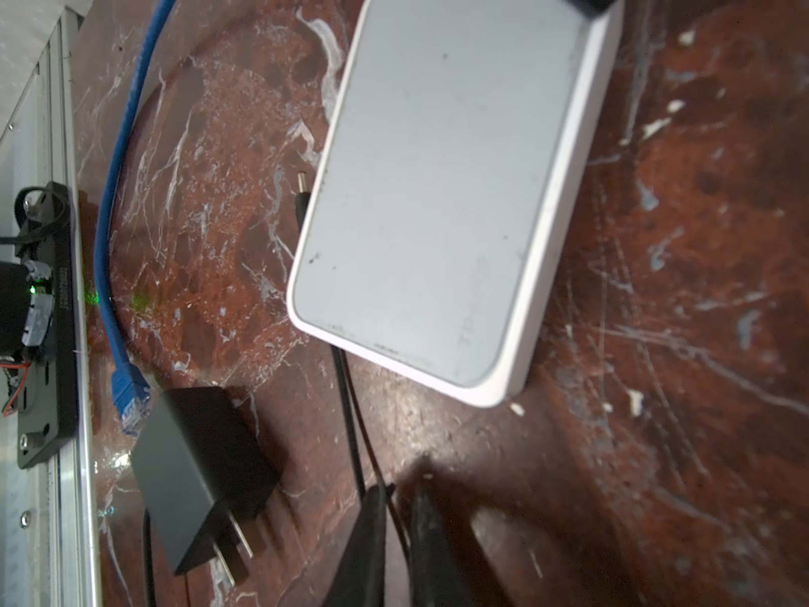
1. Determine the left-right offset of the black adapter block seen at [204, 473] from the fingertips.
6.0 cm left
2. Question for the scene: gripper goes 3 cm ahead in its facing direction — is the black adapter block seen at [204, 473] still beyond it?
no
